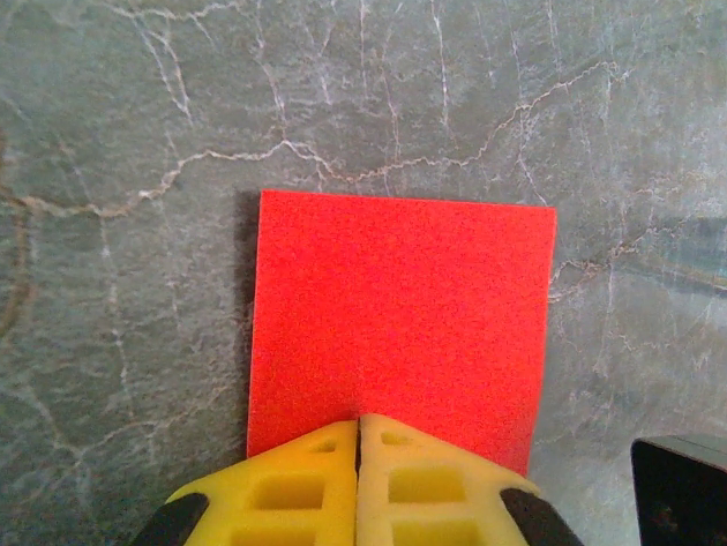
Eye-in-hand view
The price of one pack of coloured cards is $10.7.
(1) Which object lies further away from the lens, point x=560, y=428 or the sheet at pixel x=404, y=318?
Solution: point x=560, y=428
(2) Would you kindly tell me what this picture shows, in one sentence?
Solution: A yellow gripper with its fingers together is over a flat red square on a grey, veined surface.
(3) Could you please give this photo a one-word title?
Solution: Gripper
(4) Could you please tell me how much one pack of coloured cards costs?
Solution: One pack of coloured cards costs $10.7.
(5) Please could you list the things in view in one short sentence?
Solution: There is a red square, a pair of yellow gripper fingers, a grey veined surface and part of a black object.
(6) Tell me how far it is between point x=223, y=492 and the sheet at pixel x=404, y=318. Report lengths in inches.
Solution: 1.9
(7) depth from camera for point x=399, y=14
Report lengths in inches.
Solution: 3.4
